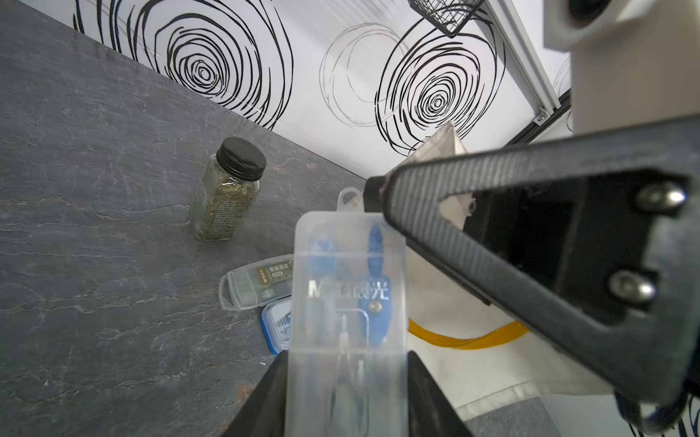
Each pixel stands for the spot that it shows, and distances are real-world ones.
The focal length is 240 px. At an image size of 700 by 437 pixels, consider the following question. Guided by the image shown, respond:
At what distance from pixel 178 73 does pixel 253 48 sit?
138mm

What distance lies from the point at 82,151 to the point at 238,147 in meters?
0.165

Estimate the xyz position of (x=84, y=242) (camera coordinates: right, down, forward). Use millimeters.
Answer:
(-218, 17, 202)

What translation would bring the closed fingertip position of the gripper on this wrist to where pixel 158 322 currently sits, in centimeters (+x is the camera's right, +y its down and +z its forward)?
(-15.5, 2.7, 10.5)

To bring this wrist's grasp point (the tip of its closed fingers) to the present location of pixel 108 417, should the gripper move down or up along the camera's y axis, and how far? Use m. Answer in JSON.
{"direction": "down", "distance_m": 0.067}

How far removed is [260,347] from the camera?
238 millimetres

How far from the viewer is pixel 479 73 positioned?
0.568 metres

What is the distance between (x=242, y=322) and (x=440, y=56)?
59.3cm

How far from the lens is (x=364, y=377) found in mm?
83

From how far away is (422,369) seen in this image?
8.1 cm

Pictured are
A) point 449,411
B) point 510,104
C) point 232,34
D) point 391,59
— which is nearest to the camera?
point 449,411

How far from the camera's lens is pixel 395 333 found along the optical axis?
87 millimetres

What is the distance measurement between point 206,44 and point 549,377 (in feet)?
2.134

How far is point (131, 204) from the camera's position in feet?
0.797

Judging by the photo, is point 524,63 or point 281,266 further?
point 524,63

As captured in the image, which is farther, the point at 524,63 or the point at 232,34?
the point at 524,63

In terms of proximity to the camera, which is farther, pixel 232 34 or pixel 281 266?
pixel 232 34

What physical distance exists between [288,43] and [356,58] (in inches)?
5.24

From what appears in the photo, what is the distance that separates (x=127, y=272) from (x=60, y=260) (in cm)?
4.1

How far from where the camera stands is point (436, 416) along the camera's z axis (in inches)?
2.49

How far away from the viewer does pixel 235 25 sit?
1.351 feet

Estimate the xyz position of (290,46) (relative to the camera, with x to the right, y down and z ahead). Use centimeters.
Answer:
(-10.6, -30.2, 45.1)

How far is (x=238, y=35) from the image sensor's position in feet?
1.383

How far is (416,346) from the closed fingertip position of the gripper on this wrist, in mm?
288

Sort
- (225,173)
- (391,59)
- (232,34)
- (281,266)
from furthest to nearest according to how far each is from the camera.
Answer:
(391,59), (232,34), (281,266), (225,173)

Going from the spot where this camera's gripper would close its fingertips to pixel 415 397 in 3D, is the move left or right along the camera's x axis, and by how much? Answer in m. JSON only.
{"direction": "right", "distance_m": 0.021}

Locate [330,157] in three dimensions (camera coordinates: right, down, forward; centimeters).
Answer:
(-4.6, -15.2, 63.1)
